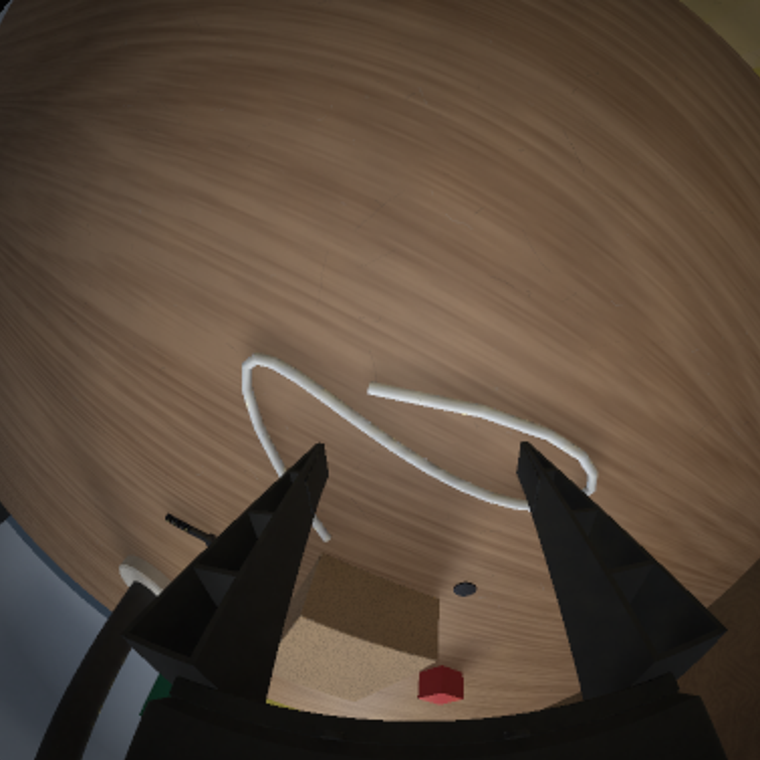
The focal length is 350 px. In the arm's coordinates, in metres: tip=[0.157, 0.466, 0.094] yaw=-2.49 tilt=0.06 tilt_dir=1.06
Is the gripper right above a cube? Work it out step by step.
Cube: pixel (440, 686)
Spot straight below the gripper: (426, 418)
Offset right in the image ≈ 0.019 m
Offset up in the image ≈ -0.319 m
Image right, in the arm's axes = (cos(yaw), sin(yaw)) = (cos(-2.49), sin(-2.49)) = (-0.795, -0.606)
Image up, in the arm's axes = (-sin(yaw), cos(yaw)) = (0.606, -0.795)
Move = offset right × image right + offset up × image up = 0.019 × (-0.795, -0.606) + (-0.319) × (0.606, -0.795) = (-0.208, 0.242) m
New position = tip + move = (0.157, 0.466) + (-0.208, 0.242) = (-0.051, 0.708) m
Length of the move = √((-0.208)² + 0.242²) = 0.319 m
Lined up (within 0.02 m)? 0.319 ≥ 0.02, so no
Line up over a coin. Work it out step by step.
Coin: pixel (464, 589)
Spot straight below the gripper: (426, 418)
Offset right in the image ≈ 0.030 m
Offset up in the image ≈ -0.151 m
Image right, in the arm's axes = (cos(yaw), sin(yaw)) = (cos(-2.49), sin(-2.49)) = (-0.795, -0.606)
Image up, in the arm's axes = (-sin(yaw), cos(yaw)) = (0.606, -0.795)
Move = offset right × image right + offset up × image up = 0.030 × (-0.795, -0.606) + (-0.151) × (0.606, -0.795) = (-0.115, 0.102) m
New position = tip + move = (0.157, 0.466) + (-0.115, 0.102) = (0.042, 0.568) m
Length of the move = √((-0.115)² + 0.102²) = 0.154 m
Lined up already (within 0.02 m)? 0.154 ≥ 0.02, so no
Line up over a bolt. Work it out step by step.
Bolt: pixel (190, 529)
Spot straight below the gripper: (426, 418)
Offset right in the image ≈ -0.196 m
Offset up in the image ≈ -0.110 m
Image right, in the arm's axes = (cos(yaw), sin(yaw)) = (cos(-2.49), sin(-2.49)) = (-0.795, -0.606)
Image up, in the arm's axes = (-sin(yaw), cos(yaw)) = (0.606, -0.795)
Move = offset right × image right + offset up × image up = -0.196 × (-0.795, -0.606) + (-0.110) × (0.606, -0.795) = (0.089, 0.206) m
New position = tip + move = (0.157, 0.466) + (0.089, 0.206) = (0.246, 0.672) m
Length of the move = √(0.089² + 0.206²) = 0.224 m
Lined up already (within 0.02 m)? 0.224 ≥ 0.02, so no
